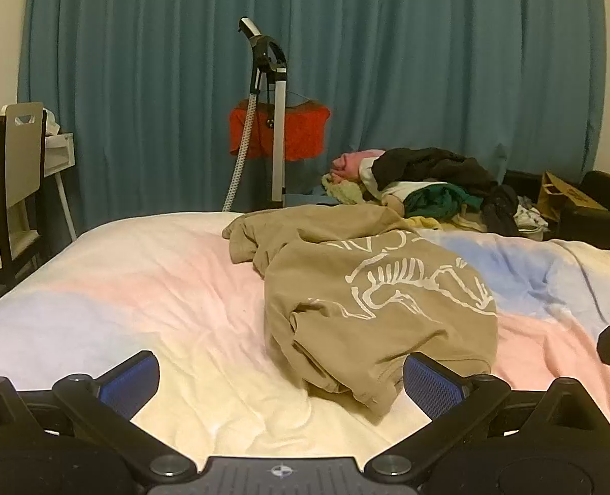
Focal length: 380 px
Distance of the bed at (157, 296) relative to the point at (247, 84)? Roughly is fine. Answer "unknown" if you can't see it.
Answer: 1.2 m
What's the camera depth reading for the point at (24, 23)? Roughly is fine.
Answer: 1.3 m
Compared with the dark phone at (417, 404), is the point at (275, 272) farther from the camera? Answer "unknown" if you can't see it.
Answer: unknown
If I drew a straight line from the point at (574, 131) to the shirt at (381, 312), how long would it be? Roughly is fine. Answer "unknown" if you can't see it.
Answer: 1.7 m
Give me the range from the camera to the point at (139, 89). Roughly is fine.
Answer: 1.4 m
